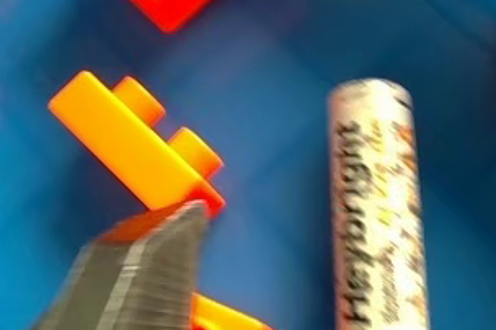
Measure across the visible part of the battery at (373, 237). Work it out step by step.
Actual size ≈ 1.4 cm
Edge pixels: (333, 239), (423, 236)
Size in pixels = sqrt((423 - 333)^2 + (239 - 236)^2) = 90 px
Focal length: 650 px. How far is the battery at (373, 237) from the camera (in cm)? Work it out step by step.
Distance = focal length * actual size / size in pixels = 650 * 1.4 / 90 = 10.1 cm
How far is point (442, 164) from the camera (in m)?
0.113
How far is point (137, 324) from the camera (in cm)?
7.1
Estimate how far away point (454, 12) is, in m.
0.122
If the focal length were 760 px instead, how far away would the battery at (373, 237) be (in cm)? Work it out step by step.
Distance = focal length * actual size / size in pixels = 760 * 1.4 / 90 = 11.8 cm
